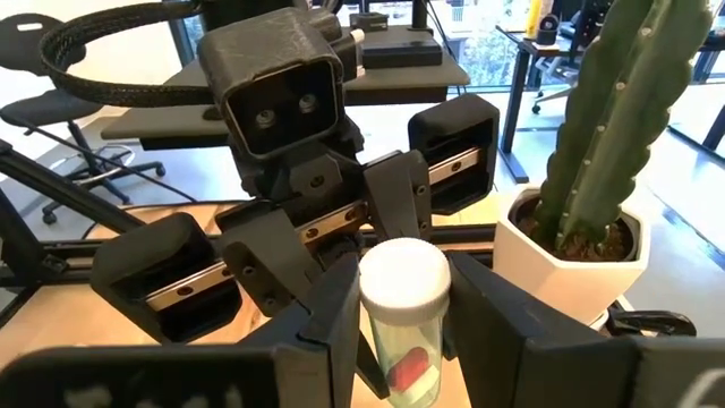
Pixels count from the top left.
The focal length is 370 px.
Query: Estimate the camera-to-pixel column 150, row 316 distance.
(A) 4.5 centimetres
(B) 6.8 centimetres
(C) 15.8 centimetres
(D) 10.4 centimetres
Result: (C) 15.8 centimetres
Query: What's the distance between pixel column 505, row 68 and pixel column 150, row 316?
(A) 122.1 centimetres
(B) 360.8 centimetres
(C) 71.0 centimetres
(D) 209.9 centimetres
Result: (B) 360.8 centimetres
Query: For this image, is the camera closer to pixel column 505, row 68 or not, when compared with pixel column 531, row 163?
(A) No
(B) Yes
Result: (A) No
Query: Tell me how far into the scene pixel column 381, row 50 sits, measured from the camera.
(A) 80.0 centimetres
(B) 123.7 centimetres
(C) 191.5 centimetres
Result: (A) 80.0 centimetres
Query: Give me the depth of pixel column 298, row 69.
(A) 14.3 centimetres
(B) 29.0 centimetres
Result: (A) 14.3 centimetres
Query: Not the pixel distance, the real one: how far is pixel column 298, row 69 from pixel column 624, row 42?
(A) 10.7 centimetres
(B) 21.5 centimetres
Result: (B) 21.5 centimetres
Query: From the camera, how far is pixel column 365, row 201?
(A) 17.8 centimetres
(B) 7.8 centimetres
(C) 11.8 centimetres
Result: (A) 17.8 centimetres
